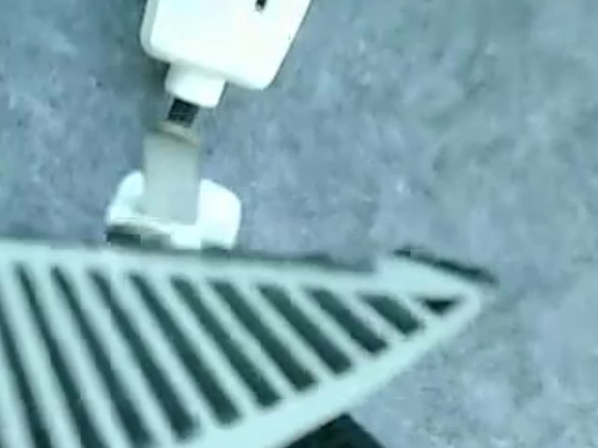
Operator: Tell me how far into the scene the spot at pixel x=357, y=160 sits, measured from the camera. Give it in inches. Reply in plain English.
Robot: The spot at pixel x=357, y=160 has a depth from the camera of 7.5 inches.
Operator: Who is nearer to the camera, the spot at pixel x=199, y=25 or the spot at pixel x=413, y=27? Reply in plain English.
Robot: Depth-wise, of the spot at pixel x=199, y=25 and the spot at pixel x=413, y=27, the nearer is the spot at pixel x=199, y=25.
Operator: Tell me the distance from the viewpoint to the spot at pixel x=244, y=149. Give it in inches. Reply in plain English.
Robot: By my estimate, the spot at pixel x=244, y=149 is 7.3 inches from the camera.
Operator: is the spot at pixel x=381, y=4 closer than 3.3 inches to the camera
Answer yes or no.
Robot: No.
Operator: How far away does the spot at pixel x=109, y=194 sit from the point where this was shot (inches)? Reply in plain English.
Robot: From the viewpoint of this photo, the spot at pixel x=109, y=194 is 7.4 inches away.
